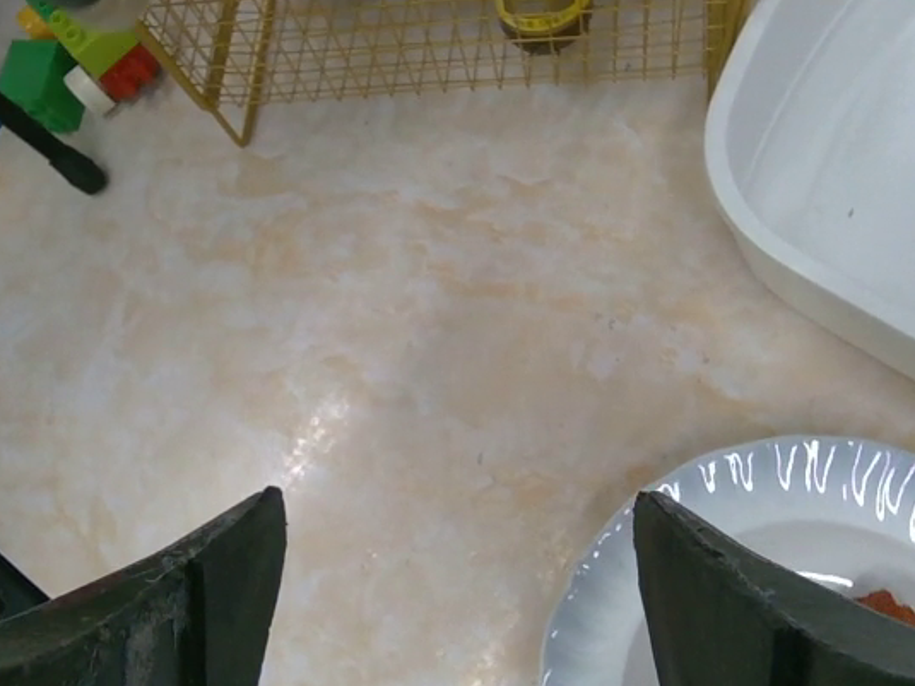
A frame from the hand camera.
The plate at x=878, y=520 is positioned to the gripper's right.
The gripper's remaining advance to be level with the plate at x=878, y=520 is 7cm.
